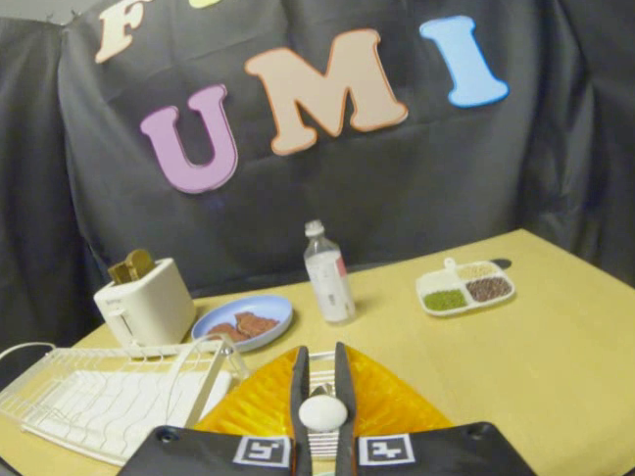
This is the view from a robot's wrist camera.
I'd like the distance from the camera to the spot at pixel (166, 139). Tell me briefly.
Along the camera's viewing axis, the spot at pixel (166, 139) is 31.7 in out.
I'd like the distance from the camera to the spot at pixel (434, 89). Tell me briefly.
Along the camera's viewing axis, the spot at pixel (434, 89) is 26.3 in out.
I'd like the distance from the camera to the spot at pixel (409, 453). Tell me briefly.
Along the camera's viewing axis, the spot at pixel (409, 453) is 2.4 in out.
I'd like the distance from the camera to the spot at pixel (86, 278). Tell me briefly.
Along the camera's viewing axis, the spot at pixel (86, 278) is 33.2 in out.
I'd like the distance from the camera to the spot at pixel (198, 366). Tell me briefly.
Along the camera's viewing axis, the spot at pixel (198, 366) is 17.8 in out.
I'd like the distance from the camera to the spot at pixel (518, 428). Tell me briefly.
Along the camera's viewing axis, the spot at pixel (518, 428) is 8.2 in out.
